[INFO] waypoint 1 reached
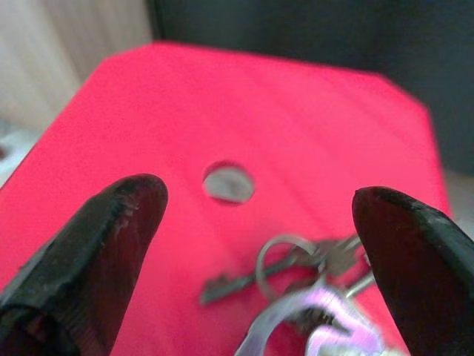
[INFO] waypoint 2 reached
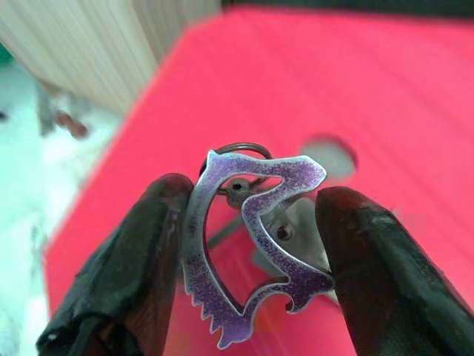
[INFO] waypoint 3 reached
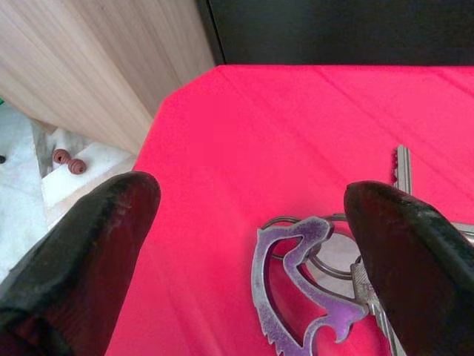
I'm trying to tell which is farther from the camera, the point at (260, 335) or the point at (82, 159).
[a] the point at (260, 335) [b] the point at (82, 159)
[b]
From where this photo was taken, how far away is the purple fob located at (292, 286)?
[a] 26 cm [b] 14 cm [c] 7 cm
[b]
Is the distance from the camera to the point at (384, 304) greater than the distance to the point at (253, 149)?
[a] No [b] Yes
[a]
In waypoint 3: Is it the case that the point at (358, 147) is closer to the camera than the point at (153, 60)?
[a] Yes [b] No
[a]
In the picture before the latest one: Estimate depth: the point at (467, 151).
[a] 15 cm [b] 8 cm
[a]
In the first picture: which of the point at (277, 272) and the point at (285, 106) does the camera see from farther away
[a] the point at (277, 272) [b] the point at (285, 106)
[b]
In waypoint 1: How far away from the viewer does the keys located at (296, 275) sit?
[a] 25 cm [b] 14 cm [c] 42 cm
[b]
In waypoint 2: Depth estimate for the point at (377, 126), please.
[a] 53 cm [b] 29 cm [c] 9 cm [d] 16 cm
[d]
